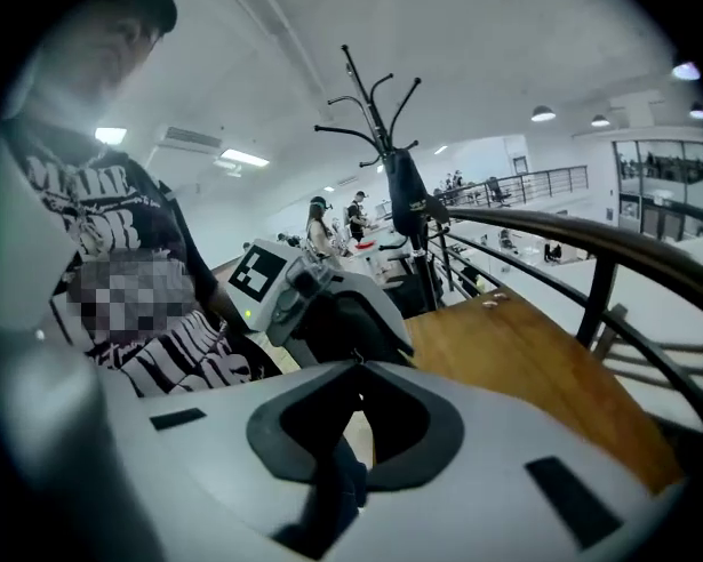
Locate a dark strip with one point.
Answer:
(329, 495)

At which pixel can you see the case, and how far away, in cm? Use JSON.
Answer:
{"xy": [345, 323], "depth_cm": 14.1}

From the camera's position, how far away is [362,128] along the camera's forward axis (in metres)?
3.136

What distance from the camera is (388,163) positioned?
1.591ft

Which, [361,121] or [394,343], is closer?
[394,343]

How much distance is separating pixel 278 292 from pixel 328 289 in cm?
5.0

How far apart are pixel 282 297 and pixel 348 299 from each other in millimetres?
65

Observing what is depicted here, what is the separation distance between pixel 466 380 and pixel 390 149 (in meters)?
0.722

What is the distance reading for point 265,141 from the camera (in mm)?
2739

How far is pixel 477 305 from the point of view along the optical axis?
1.843ft

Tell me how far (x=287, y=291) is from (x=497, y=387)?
491 millimetres

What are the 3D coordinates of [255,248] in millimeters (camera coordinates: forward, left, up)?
(176, 106, 35)

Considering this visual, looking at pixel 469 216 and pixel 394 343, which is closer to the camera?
pixel 394 343

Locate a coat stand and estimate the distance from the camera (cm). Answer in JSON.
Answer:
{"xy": [382, 130], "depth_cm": 46.2}

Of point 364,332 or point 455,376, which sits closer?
point 364,332

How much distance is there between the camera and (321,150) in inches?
139.73

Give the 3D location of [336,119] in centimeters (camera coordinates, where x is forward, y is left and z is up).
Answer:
(288.7, 36.2, 349.2)

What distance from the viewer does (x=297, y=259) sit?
0.166 m

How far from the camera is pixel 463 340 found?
0.463 meters

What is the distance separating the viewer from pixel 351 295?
16.6 cm
